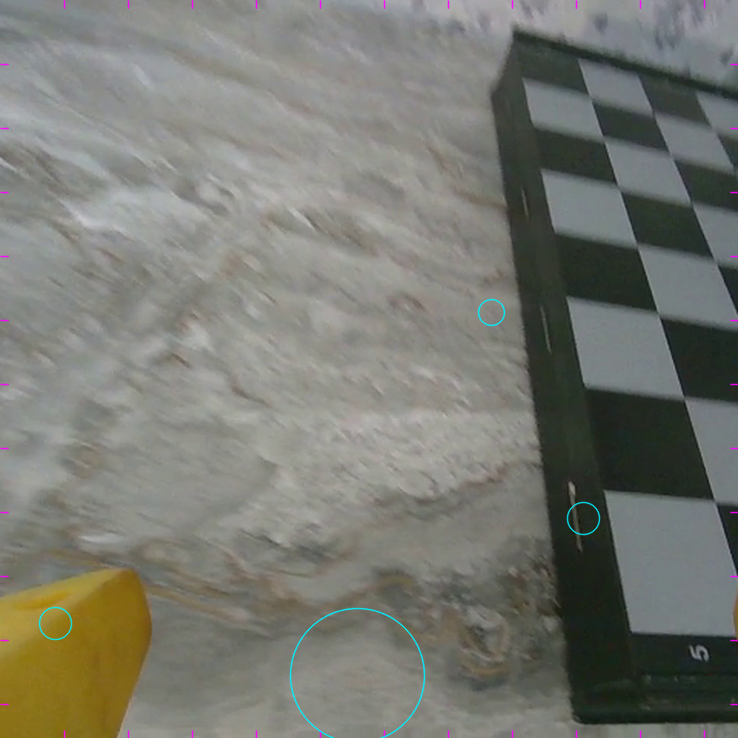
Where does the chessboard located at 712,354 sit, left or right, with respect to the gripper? Right
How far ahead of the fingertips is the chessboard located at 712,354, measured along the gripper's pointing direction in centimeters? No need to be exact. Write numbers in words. Fourteen centimetres
